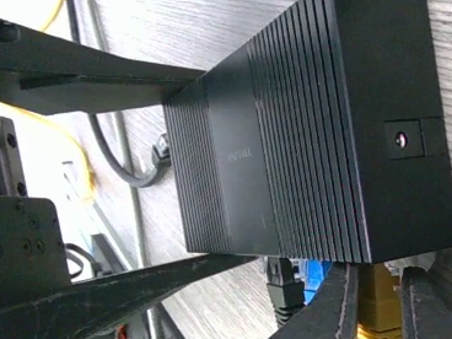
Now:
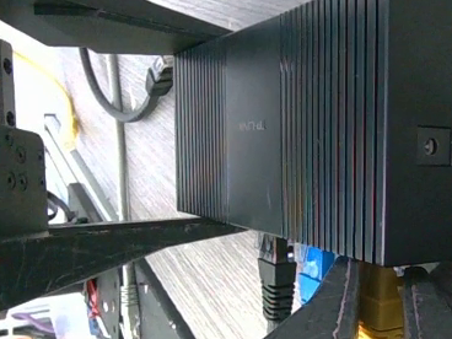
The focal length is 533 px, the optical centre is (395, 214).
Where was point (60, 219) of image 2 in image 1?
[87, 274]
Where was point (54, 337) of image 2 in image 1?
out of view
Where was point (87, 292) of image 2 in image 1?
out of view
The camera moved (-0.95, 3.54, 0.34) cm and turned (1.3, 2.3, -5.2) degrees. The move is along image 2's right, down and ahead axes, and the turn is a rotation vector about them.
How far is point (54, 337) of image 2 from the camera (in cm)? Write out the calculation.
In image 1: out of view, so can't triangulate
Depth ~ 74.2 cm
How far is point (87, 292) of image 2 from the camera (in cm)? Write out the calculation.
In image 1: out of view, so can't triangulate
Depth ~ 45.1 cm
